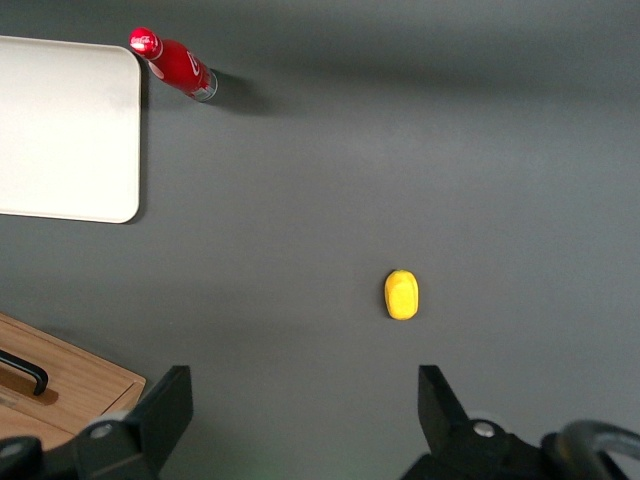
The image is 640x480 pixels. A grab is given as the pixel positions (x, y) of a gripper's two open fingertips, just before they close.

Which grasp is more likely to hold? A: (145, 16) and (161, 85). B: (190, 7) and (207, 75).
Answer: A

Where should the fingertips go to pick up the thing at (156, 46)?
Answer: [[147, 74], [173, 37]]

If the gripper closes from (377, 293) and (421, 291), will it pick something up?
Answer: Yes

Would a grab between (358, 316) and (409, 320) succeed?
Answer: No

